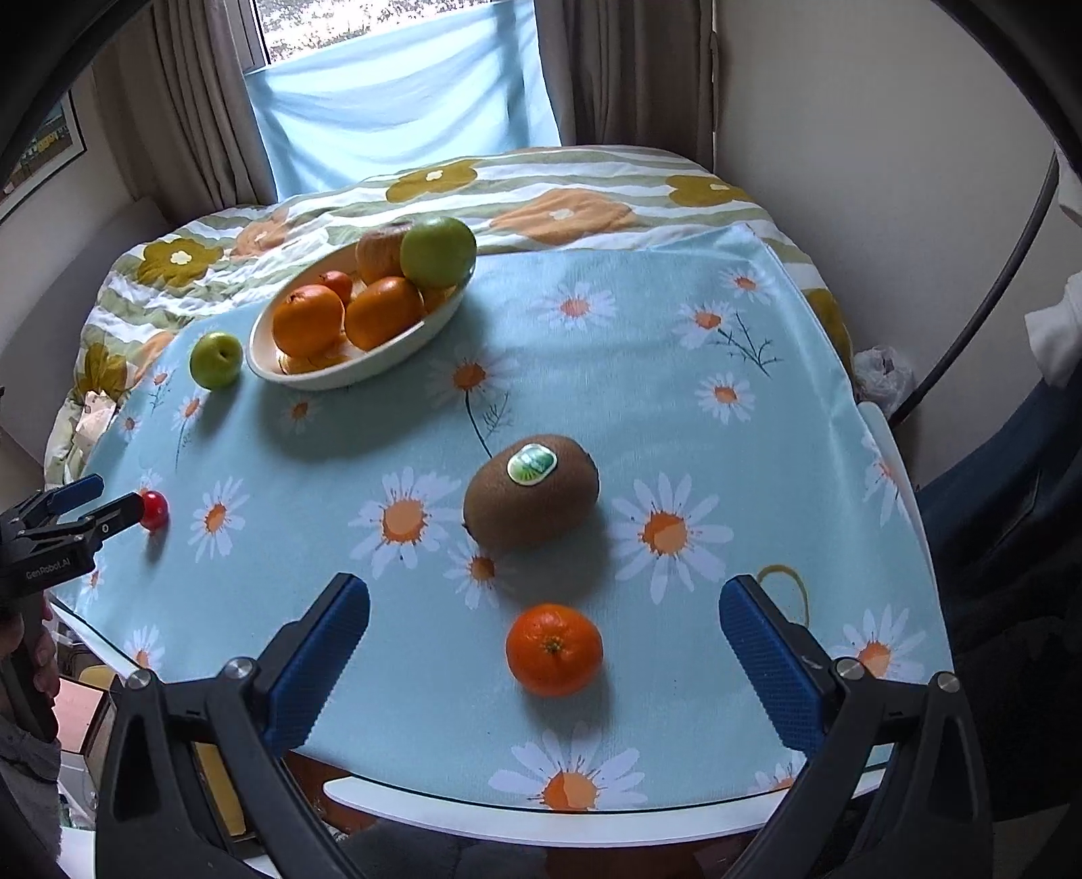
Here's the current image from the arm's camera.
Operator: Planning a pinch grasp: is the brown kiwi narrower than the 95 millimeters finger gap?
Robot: yes
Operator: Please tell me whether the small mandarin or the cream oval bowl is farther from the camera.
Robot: The cream oval bowl is farther.
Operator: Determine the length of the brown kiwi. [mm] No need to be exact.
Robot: I'd guess 65 millimeters.
